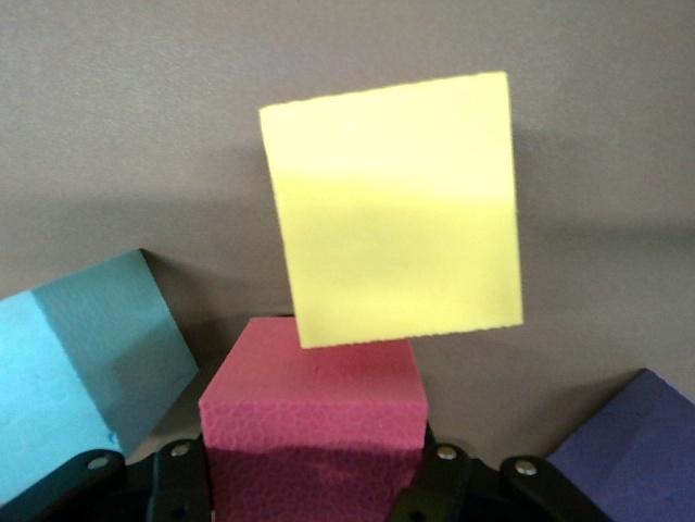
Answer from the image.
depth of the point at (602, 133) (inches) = 6
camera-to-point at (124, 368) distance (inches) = 5
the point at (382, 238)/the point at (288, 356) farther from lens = point at (288, 356)
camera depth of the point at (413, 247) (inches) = 4
